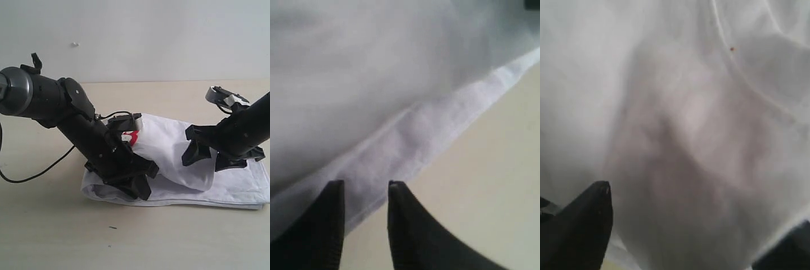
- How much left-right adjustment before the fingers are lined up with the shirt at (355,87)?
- Left 0.6 cm.
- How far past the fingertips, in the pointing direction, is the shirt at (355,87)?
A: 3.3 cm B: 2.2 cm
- A
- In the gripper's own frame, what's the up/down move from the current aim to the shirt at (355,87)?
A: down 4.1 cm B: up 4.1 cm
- B
